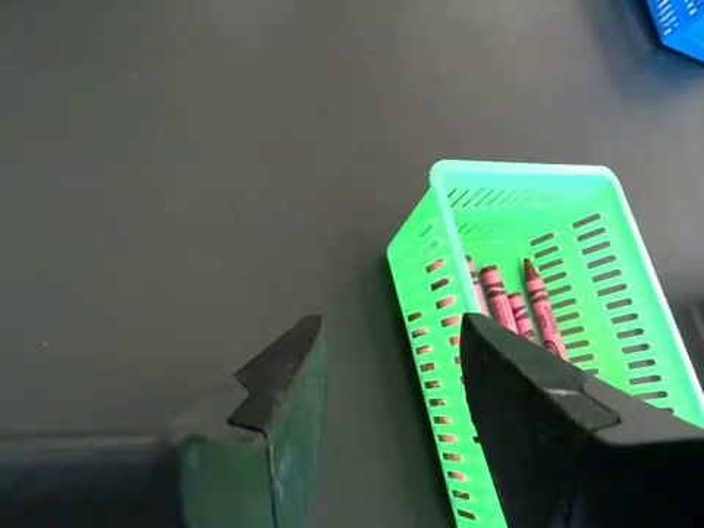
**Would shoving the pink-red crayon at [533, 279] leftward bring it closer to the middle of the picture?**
Yes.

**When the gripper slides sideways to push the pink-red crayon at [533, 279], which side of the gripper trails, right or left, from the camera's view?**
Left.

